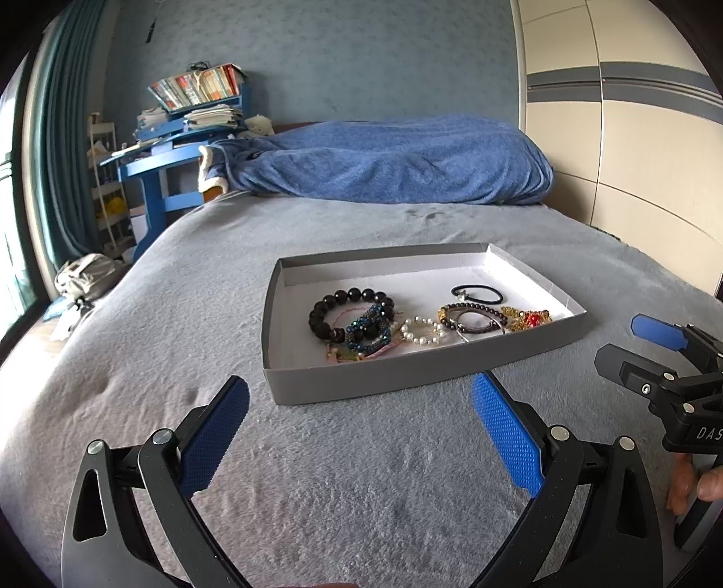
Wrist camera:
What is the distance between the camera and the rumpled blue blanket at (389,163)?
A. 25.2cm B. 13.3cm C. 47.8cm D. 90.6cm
D. 90.6cm
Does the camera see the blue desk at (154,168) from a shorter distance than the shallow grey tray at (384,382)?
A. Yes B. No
B. No
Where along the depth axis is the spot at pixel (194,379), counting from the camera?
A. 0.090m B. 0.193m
B. 0.193m
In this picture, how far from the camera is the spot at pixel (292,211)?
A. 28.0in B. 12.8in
A. 28.0in
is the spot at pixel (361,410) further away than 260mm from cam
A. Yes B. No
B. No
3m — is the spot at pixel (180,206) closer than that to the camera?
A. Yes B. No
A. Yes
